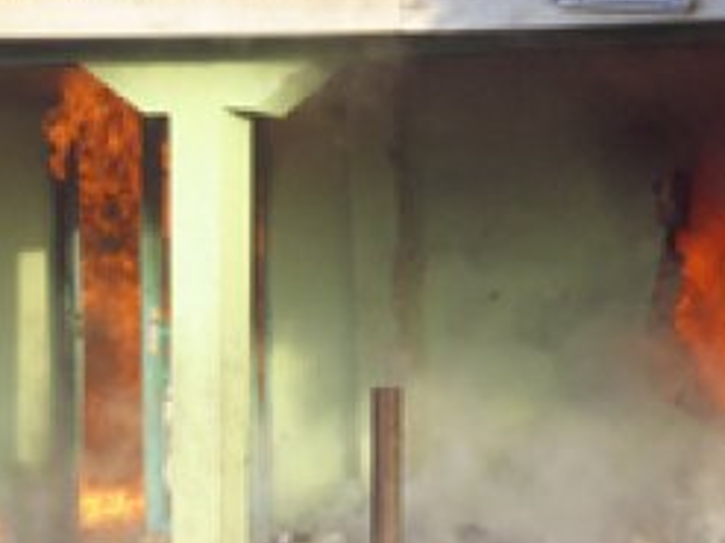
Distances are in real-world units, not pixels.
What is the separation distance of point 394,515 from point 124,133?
5407 millimetres

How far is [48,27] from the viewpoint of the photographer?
43.4 ft

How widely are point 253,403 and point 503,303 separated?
151 cm

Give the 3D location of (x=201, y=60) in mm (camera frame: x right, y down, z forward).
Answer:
(-729, -954, 13454)

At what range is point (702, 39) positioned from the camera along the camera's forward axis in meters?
13.0

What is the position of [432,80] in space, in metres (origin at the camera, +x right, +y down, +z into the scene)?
(0.38, -1.04, 16.22)

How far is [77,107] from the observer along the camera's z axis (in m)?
16.8

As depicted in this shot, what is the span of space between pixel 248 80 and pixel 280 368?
3.49 metres

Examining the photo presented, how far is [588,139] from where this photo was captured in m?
16.0

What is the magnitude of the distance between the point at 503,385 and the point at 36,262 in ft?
9.32

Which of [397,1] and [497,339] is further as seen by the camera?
[497,339]

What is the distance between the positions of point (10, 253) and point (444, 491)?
9.62ft

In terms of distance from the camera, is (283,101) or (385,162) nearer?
(283,101)

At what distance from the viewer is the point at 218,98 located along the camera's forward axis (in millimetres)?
13436

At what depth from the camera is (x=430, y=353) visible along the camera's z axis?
16322mm

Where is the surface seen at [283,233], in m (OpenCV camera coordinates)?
(-0.44, -0.21, 16.62)

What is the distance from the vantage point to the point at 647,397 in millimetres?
15931

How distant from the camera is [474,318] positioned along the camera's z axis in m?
16.3

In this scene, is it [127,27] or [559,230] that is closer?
[127,27]

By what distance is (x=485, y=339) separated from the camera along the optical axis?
53.3 feet

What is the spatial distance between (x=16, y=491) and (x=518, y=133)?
3.57 metres
